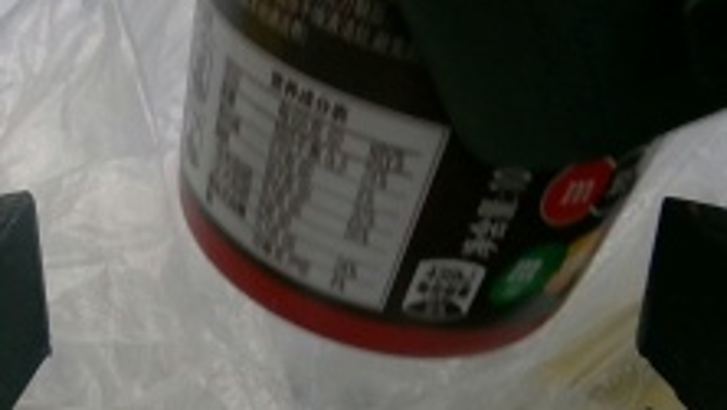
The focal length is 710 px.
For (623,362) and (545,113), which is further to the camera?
(623,362)

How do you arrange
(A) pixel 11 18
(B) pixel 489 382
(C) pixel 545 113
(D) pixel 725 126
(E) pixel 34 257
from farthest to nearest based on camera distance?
1. (D) pixel 725 126
2. (A) pixel 11 18
3. (B) pixel 489 382
4. (E) pixel 34 257
5. (C) pixel 545 113

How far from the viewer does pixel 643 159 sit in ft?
0.243

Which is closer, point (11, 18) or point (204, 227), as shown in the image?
point (204, 227)

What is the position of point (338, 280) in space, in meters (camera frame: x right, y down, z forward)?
(-0.003, 0.008, 0.076)

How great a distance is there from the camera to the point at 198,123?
0.262 feet

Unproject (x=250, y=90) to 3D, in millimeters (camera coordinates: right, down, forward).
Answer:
(-11, -11, 69)

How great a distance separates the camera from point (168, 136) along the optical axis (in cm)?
17.8

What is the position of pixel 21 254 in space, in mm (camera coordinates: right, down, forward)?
(-48, 7, 95)

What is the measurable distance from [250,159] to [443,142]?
2.1 centimetres

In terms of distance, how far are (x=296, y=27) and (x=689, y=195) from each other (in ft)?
0.668

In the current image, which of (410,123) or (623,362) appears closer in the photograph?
(410,123)

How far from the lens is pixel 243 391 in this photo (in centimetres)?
16.2

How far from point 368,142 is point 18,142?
0.131 m

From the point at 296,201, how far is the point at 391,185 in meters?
0.011

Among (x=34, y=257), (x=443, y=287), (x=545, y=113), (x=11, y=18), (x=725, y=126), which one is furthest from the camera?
(x=725, y=126)

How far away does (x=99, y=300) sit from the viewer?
0.507ft

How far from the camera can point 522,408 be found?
154 mm

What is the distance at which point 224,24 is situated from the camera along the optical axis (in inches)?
2.72

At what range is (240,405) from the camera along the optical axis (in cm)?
15.9

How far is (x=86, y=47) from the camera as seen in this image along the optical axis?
0.180 m
